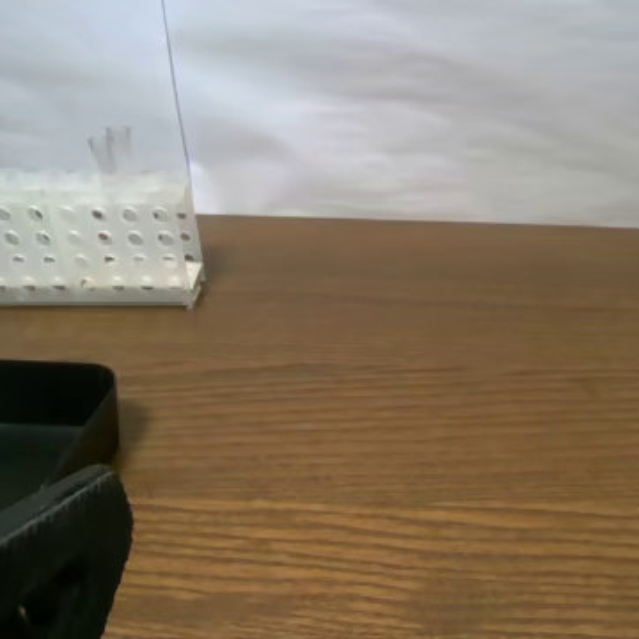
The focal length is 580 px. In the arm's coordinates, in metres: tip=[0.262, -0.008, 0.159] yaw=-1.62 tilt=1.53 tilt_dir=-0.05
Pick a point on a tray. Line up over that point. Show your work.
Tray: at (20, 394)
Going straight down, the gripper lands: below the picture
Offset right in the picture ≈ -0.223 m
Offset up in the picture ≈ 0.193 m
Picture right, in the arm's axes = (cos(yaw), sin(yaw)) = (cos(-1.62), sin(-1.62)) = (-0.049, -0.999)
Picture up, in the arm's axes = (-sin(yaw), cos(yaw)) = (0.999, -0.049)
Move = offset right × picture right + offset up × picture up = -0.223 × (-0.049, -0.999) + 0.193 × (0.999, -0.049) = (0.204, 0.213) m
Goal = tip + move = (0.262, -0.008) + (0.204, 0.213) = (0.466, 0.205) m
Distance to move = √(0.204² + 0.213²) = 0.295 m
Lined up before moving (within 0.02 m)? 0.295 ≥ 0.02, so no
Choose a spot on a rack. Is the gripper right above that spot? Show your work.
Rack: at (66, 240)
Going straight down, the gripper lands: below the picture
Offset right in the picture ≈ -0.258 m
Offset up in the picture ≈ 0.330 m
Picture right, in the arm's axes = (cos(yaw), sin(yaw)) = (cos(-1.62), sin(-1.62)) = (-0.049, -0.999)
Picture up, in the arm's axes = (-sin(yaw), cos(yaw)) = (0.999, -0.049)
Move = offset right × picture right + offset up × picture up = -0.258 × (-0.049, -0.999) + 0.330 × (0.999, -0.049) = (0.342, 0.242) m
Goal = tip + move = (0.262, -0.008) + (0.342, 0.242) = (0.604, 0.234) m
Distance to move = √(0.342² + 0.242²) = 0.419 m
Lined up (within 0.02 m)? 0.419 ≥ 0.02, so no
